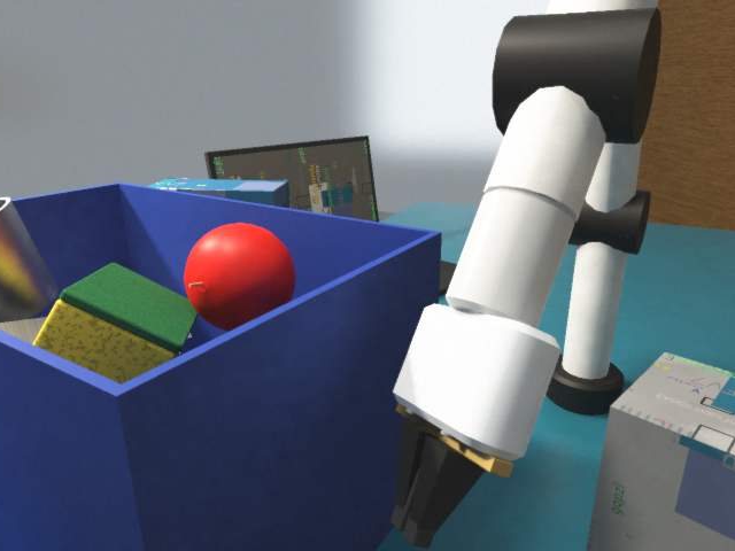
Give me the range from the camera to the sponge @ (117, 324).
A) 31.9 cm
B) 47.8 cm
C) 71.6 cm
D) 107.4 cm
A
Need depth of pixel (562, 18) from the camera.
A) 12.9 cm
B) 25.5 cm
B
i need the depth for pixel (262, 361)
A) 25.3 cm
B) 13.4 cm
A
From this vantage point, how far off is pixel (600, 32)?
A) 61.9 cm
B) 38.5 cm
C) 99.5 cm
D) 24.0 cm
D
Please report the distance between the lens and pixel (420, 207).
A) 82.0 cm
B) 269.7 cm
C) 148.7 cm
C
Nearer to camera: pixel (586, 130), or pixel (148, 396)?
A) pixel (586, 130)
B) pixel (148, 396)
B
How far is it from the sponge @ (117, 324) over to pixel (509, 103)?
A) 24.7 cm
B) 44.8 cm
A
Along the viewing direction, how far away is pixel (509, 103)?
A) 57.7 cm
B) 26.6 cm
B
